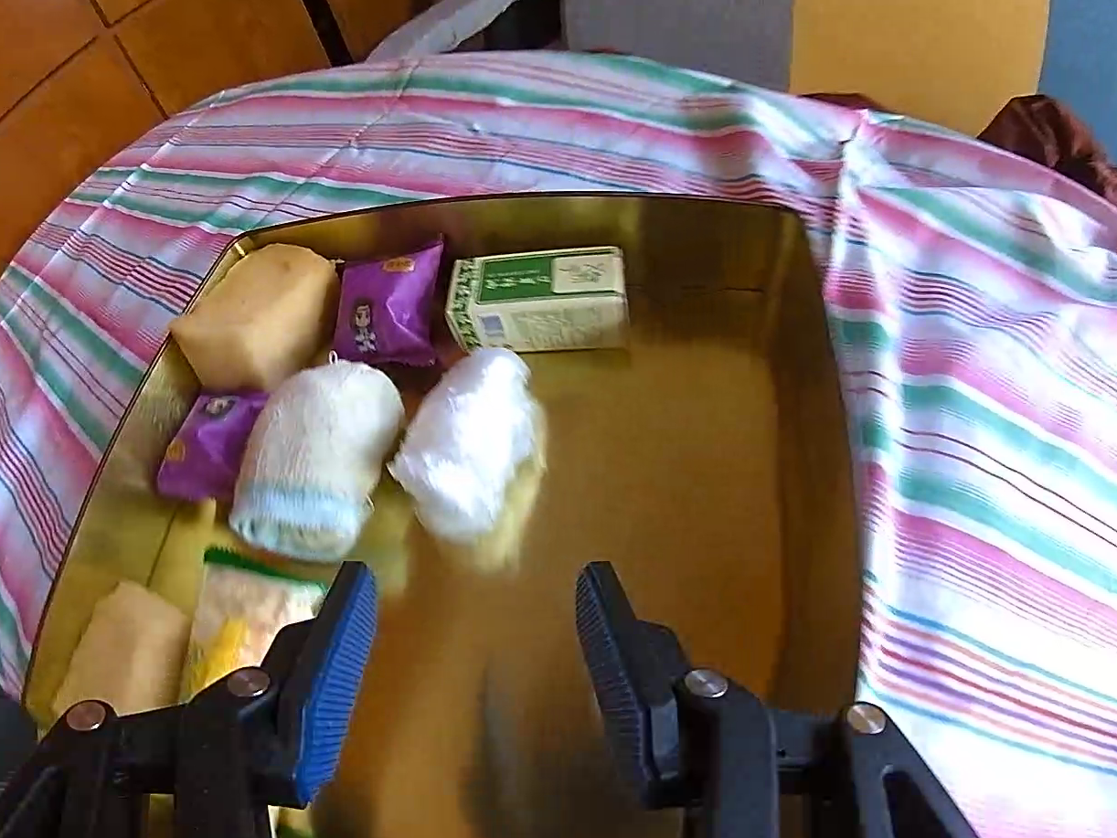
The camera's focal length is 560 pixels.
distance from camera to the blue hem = 189mm
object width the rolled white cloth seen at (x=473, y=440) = 42mm
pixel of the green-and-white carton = (x=537, y=299)
